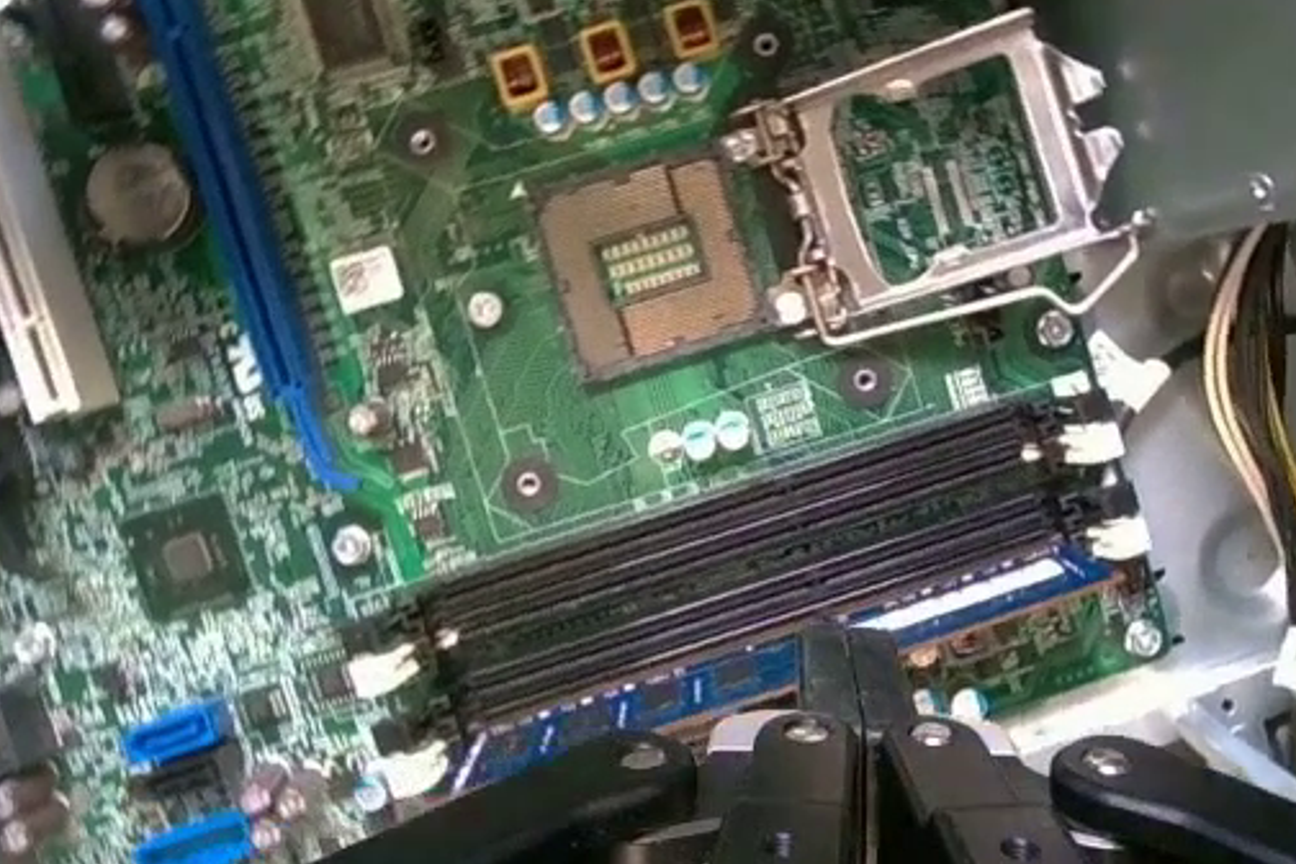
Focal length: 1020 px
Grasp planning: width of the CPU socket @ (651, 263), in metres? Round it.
It's about 0.04 metres across.
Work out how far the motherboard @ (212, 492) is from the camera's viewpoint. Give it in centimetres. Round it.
Depth: 21 centimetres.
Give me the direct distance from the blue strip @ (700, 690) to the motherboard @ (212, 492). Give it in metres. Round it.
Approximately 0.11 metres.
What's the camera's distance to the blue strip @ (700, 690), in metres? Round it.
Maybe 0.20 metres.
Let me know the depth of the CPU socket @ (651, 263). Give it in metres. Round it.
Somewhere near 0.22 metres.
